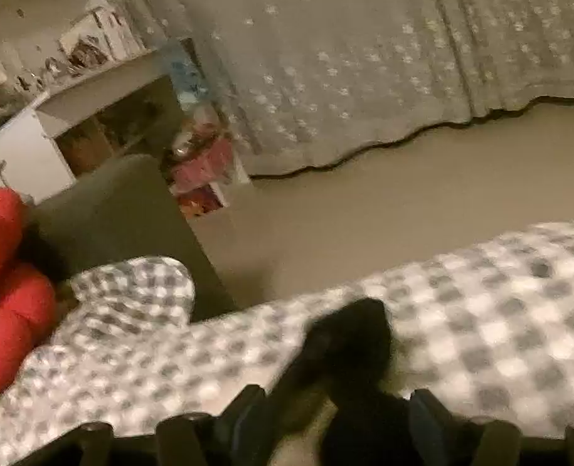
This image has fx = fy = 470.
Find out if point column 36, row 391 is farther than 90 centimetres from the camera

No

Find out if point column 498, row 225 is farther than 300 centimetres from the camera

No

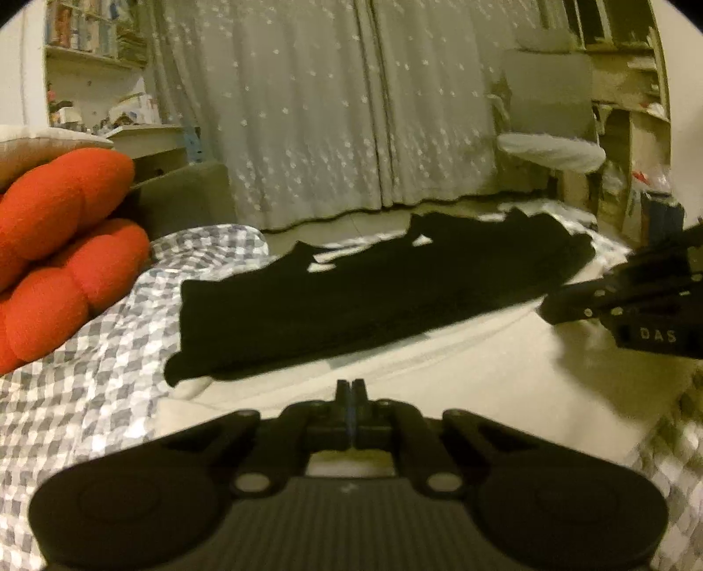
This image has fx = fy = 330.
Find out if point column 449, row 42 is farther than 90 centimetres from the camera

Yes

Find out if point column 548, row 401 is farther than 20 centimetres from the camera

No

